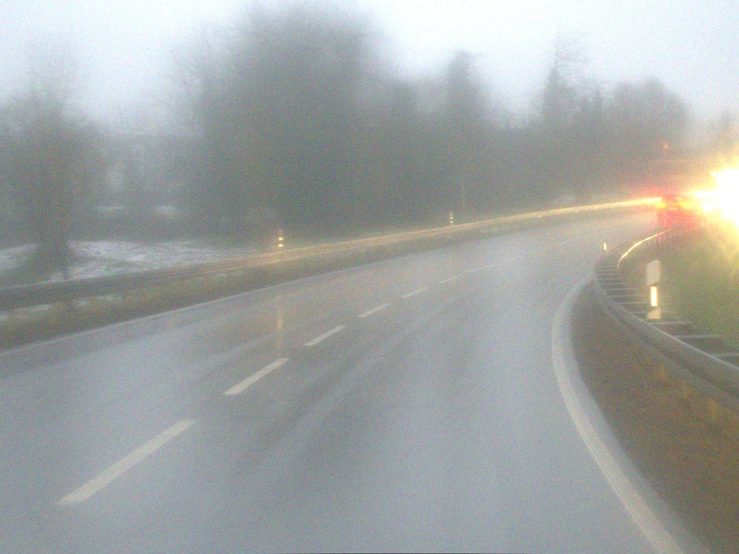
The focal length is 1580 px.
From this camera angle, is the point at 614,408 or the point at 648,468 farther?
the point at 614,408

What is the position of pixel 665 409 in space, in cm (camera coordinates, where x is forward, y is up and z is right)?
(1508, -126, 282)

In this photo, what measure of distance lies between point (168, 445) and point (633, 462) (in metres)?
3.44

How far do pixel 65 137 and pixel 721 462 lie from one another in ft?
89.6

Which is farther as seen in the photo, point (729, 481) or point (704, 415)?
point (704, 415)

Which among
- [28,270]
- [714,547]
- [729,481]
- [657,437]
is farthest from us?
[28,270]

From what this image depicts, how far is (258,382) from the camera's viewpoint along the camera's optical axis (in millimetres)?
16352

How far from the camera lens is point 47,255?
60781mm

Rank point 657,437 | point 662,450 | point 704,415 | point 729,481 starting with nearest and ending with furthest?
point 729,481 < point 662,450 < point 657,437 < point 704,415

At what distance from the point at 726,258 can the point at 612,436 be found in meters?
2.98

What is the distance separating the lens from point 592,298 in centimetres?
1493

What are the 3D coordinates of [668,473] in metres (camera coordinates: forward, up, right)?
(10.88, -1.34, 2.06)

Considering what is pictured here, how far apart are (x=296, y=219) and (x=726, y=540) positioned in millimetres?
31967

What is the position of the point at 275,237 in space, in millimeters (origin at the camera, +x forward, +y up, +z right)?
(40552, 1000, -2407)

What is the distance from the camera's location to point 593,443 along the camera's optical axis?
12446mm

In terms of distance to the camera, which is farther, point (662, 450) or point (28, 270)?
point (28, 270)

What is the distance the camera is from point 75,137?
36690 millimetres

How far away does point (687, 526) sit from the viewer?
28.1ft

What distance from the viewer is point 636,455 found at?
38.2 ft

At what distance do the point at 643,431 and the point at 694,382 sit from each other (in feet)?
5.00

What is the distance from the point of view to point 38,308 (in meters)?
23.1

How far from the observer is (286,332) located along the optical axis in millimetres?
40704

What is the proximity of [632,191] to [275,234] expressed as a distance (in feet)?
85.8
